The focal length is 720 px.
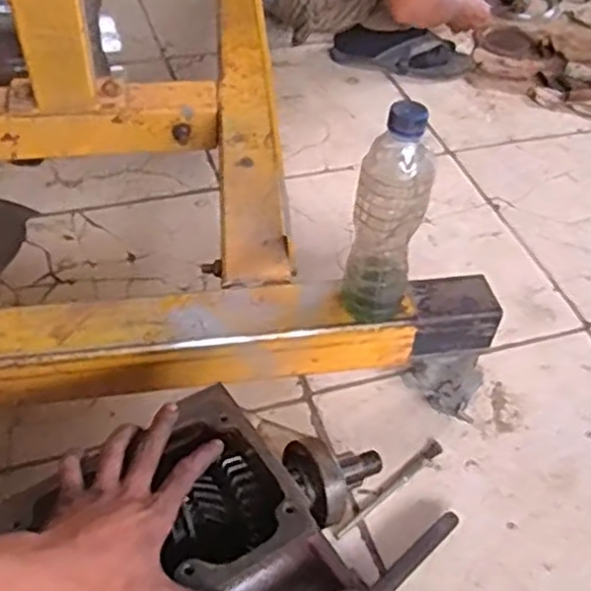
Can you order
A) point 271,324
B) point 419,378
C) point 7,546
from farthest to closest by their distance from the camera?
point 419,378 > point 271,324 > point 7,546

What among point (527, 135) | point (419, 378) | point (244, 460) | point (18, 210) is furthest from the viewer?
point (527, 135)

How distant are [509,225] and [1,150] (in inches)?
29.11

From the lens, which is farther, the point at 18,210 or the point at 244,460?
the point at 18,210

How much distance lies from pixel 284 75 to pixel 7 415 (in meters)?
0.846

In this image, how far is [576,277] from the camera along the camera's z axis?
1.039 metres

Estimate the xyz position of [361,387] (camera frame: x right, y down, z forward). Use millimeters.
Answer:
(80, 111, 887)

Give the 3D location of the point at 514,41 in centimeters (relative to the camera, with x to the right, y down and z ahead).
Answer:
(45.4, -52.9, 148.9)

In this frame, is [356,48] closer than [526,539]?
No

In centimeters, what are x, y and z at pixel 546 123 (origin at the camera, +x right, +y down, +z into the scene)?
(45.5, -31.3, 130.5)

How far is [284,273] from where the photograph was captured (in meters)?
0.778

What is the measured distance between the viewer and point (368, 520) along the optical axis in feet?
2.524

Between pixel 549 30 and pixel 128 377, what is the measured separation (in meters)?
1.255

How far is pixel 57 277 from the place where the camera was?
965 mm

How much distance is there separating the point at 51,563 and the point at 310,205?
739 mm

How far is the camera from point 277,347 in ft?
2.375

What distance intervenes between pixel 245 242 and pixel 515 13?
1082 millimetres

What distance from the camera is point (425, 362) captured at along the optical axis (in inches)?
31.67

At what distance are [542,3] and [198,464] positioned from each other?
146.3 centimetres

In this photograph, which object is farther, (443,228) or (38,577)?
(443,228)

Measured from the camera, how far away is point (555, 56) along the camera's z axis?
1.456 metres

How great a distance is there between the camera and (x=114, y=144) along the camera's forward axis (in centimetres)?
98.2

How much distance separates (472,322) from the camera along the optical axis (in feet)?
2.510
